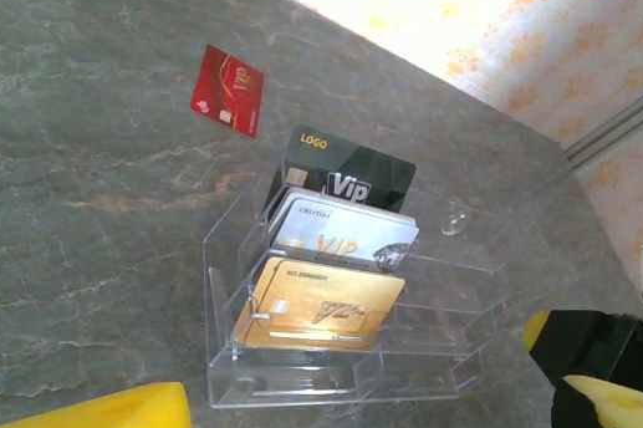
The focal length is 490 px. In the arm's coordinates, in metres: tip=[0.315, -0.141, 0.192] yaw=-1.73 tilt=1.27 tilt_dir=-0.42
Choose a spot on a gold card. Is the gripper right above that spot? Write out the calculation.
Gold card: at (321, 310)
Spot straight below the gripper: below the image
Offset right in the image ≈ 0.069 m
Offset up in the image ≈ 0.107 m
Image right, in the arm's axes = (cos(yaw), sin(yaw)) = (cos(-1.73), sin(-1.73)) = (-0.159, -0.987)
Image up, in the arm's axes = (-sin(yaw), cos(yaw)) = (0.987, -0.159)
Move = offset right * image right + offset up * image up = 0.069 * (-0.159, -0.987) + 0.107 * (0.987, -0.159) = (0.095, -0.085) m
Target = tip + move = (0.315, -0.141) + (0.095, -0.085) = (0.410, -0.226) m
Length of the move = sqrt(0.095^2 + (-0.085)^2) = 0.127 m
Lined up (within 0.02 m)? 0.127 >= 0.02, so no
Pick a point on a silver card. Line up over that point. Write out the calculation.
Silver card: at (338, 228)
Spot straight below the gripper: below the image
Offset right in the image ≈ 0.053 m
Offset up in the image ≈ 0.133 m
Image right, in the arm's axes = (cos(yaw), sin(yaw)) = (cos(-1.73), sin(-1.73)) = (-0.159, -0.987)
Image up, in the arm's axes = (-sin(yaw), cos(yaw)) = (0.987, -0.159)
Move = offset right * image right + offset up * image up = 0.053 * (-0.159, -0.987) + 0.133 * (0.987, -0.159) = (0.123, -0.073) m
Target = tip + move = (0.315, -0.141) + (0.123, -0.073) = (0.438, -0.214) m
Length of the move = sqrt(0.123^2 + (-0.073)^2) = 0.143 m
Already lined up (within 0.02 m)? 0.143 >= 0.02, so no
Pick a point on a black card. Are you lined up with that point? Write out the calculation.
Black card: at (346, 172)
Spot straight below the gripper: below the image
Offset right in the image ≈ 0.046 m
Offset up in the image ≈ 0.160 m
Image right, in the arm's axes = (cos(yaw), sin(yaw)) = (cos(-1.73), sin(-1.73)) = (-0.159, -0.987)
Image up, in the arm's axes = (-sin(yaw), cos(yaw)) = (0.987, -0.159)
Move = offset right * image right + offset up * image up = 0.046 * (-0.159, -0.987) + 0.160 * (0.987, -0.159) = (0.151, -0.071) m
Target = tip + move = (0.315, -0.141) + (0.151, -0.071) = (0.466, -0.212) m
Length of the move = sqrt(0.151^2 + (-0.071)^2) = 0.167 m
Lined up (within 0.02 m)? 0.167 >= 0.02, so no
